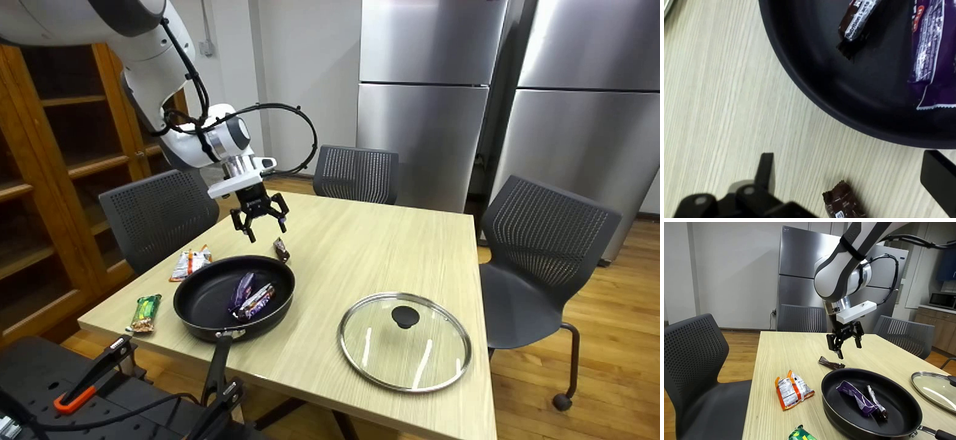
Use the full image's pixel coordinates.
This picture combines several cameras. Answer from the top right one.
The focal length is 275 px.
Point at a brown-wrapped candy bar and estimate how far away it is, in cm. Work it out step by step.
Location: (845, 207)
Opposite edges: (828, 214), (858, 198)
Apparent size = √((858 - 828)² + (214 - 198)²) = 34 px
Actual size ≈ 3.4 cm
Distance from the camera = focal length · actual size / apparent size = 275 · 3.4 / 34 = 27.5 cm
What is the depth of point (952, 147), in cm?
19.5
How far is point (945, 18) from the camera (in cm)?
21.0
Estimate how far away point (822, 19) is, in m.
0.270
